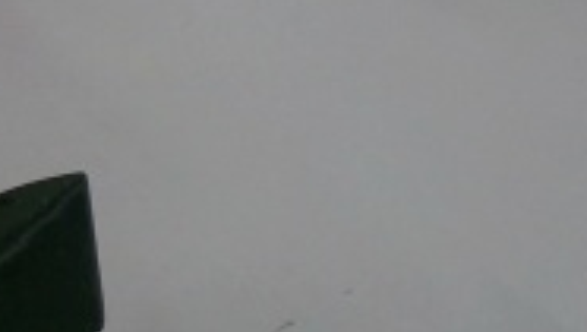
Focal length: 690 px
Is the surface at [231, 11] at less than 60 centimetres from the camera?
yep

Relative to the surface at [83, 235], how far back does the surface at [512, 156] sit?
13.1 centimetres, approximately.

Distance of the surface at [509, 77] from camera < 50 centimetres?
yep

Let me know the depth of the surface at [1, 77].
Somewhere near 24.1 centimetres.

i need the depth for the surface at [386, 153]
It's 21.7 centimetres away.

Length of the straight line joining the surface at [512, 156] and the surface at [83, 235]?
16.3 centimetres or so.

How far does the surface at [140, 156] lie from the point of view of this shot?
Approximately 21.3 centimetres.

